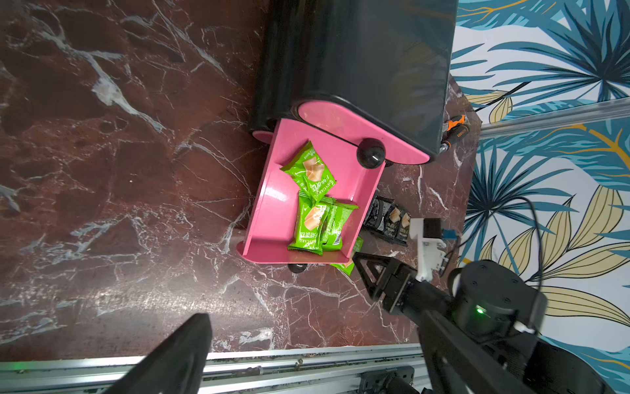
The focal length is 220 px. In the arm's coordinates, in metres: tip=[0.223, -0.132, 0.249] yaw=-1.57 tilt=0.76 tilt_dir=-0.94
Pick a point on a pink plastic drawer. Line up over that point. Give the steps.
Pink plastic drawer: at (272, 220)
Spot straight below the gripper: (201, 230)
Gap right in the image ≈ 0.082 m
Gap up in the image ≈ 0.009 m
Image right, in the arm's axes = (cos(yaw), sin(yaw)) = (cos(-1.57), sin(-1.57)) = (0.001, -1.000)
Image up, in the arm's axes = (-sin(yaw), cos(yaw)) = (1.000, 0.001)
Move = gap right × image right + gap up × image up = 0.082 × (0.001, -1.000) + 0.009 × (1.000, 0.001) = (0.009, -0.082) m
Target = tip + move = (0.223, -0.132) + (0.009, -0.082) = (0.232, -0.214) m
Distance to move = √(0.009² + (-0.082)²) = 0.082 m
Lined up before moving (within 0.02 m)? 0.082 ≥ 0.02, so no
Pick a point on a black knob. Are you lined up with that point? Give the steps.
Black knob: at (370, 149)
Spot straight below the gripper: (201, 230)
Gap right in the image ≈ 0.131 m
Gap up in the image ≈ 0.088 m
Image right, in the arm's axes = (cos(yaw), sin(yaw)) = (cos(-1.57), sin(-1.57)) = (0.001, -1.000)
Image up, in the arm's axes = (-sin(yaw), cos(yaw)) = (1.000, 0.001)
Move = gap right × image right + gap up × image up = 0.131 × (0.001, -1.000) + 0.088 × (1.000, 0.001) = (0.088, -0.131) m
Target = tip + move = (0.223, -0.132) + (0.088, -0.131) = (0.311, -0.263) m
Distance to move = √(0.088² + (-0.131)²) = 0.158 m
Lined up (within 0.02 m)? 0.158 ≥ 0.02, so no
